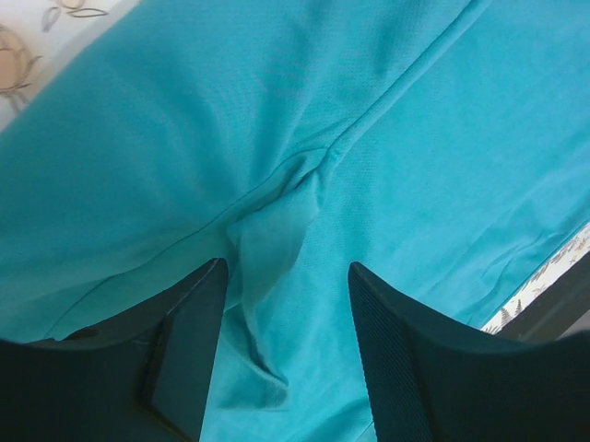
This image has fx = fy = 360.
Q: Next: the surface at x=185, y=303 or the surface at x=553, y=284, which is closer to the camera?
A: the surface at x=185, y=303
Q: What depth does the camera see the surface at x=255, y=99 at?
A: 14.3 cm
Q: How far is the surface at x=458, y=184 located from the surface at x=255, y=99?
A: 15.0 cm
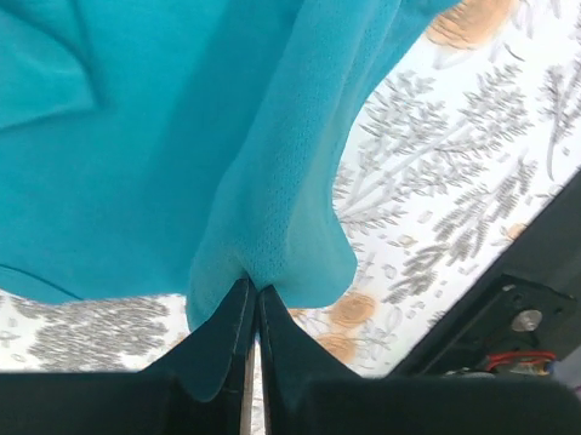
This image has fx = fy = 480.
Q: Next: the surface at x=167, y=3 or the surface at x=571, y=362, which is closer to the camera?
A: the surface at x=167, y=3
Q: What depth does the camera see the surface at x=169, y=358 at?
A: 8.4 cm
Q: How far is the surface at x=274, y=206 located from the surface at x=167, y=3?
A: 9.1 cm
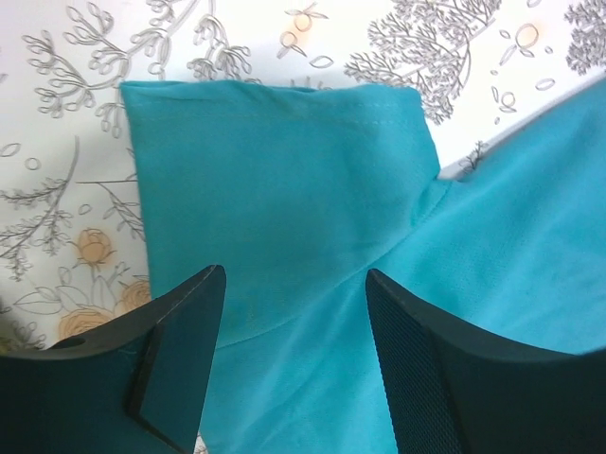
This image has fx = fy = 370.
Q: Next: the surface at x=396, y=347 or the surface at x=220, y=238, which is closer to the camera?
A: the surface at x=396, y=347
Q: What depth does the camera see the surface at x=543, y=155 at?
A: 17.0 cm
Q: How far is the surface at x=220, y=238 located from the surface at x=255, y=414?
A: 10.8 cm
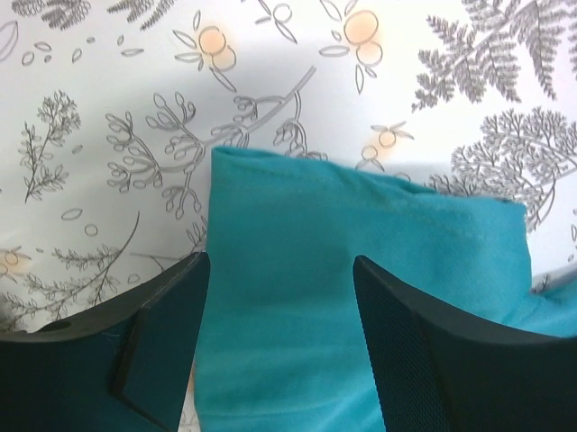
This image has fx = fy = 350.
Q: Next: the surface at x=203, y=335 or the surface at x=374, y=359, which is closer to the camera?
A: the surface at x=374, y=359
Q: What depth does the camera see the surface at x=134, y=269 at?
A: 17.1 cm
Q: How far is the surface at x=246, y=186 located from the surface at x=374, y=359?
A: 8.3 cm
